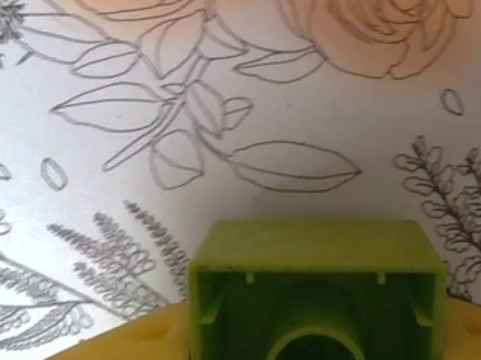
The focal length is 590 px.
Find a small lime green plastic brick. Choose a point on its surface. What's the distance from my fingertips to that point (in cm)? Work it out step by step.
Where the fingertips would meet: pixel (312, 333), depth ≈ 9.3 cm
Small lime green plastic brick: pixel (318, 314), depth ≈ 7.9 cm
Forward = object depth - fingertip depth = 7.9 - 9.3 = -1.4 cm
Right of the fingertips ≈ 0.1 cm
Down from the fingertips ≈ -0.8 cm
Distance = √(forward² + right² + down²) = √((-1.4)² + 0.1² + (-0.8)²) = 1.6 cm
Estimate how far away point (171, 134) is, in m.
0.095
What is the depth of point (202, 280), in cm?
8.0
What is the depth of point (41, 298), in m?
0.099
